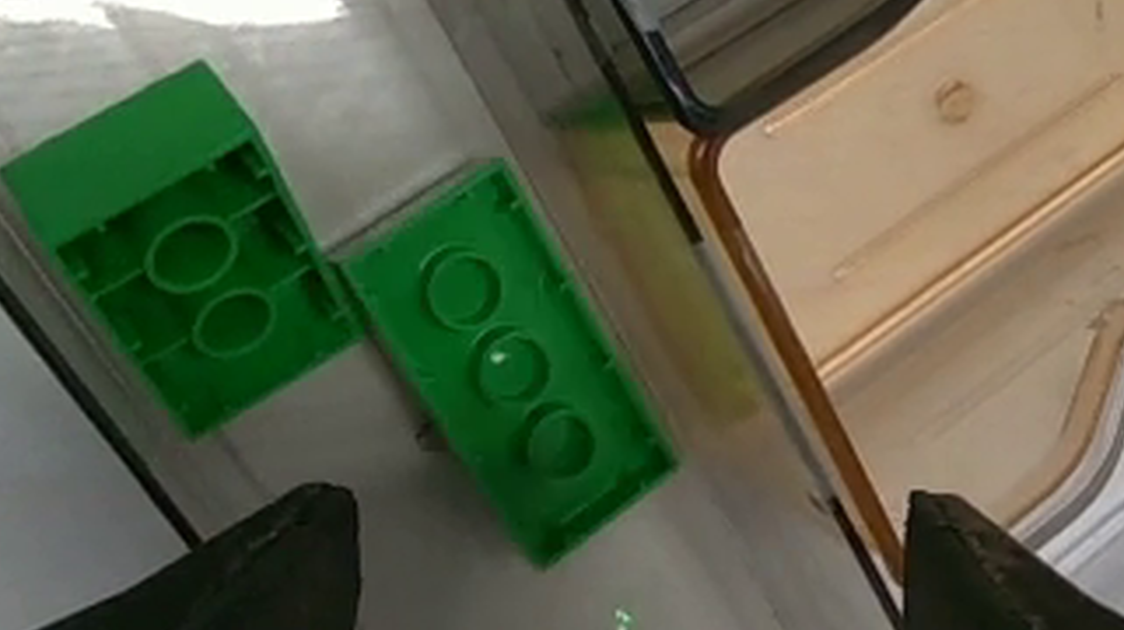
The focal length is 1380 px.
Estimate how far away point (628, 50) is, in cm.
17.2
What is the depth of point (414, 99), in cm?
22.7
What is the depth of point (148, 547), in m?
0.222
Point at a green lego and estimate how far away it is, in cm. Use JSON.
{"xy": [159, 204], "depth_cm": 18.9}
